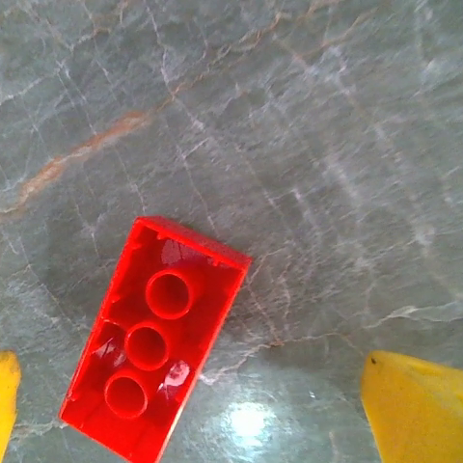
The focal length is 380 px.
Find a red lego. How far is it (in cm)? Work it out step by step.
Location: (177, 282)
Edges: (97, 316), (202, 365)
Size in the image = sqrt((202 - 97)^2 + (365 - 316)^2) = 116 px
Actual size: about 3.1 cm
Distance = focal length * actual size / size in the image = 380 * 3.1 / 116 = 10.2 cm
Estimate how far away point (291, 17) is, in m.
0.108
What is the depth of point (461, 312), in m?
0.102
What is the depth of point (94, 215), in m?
0.127
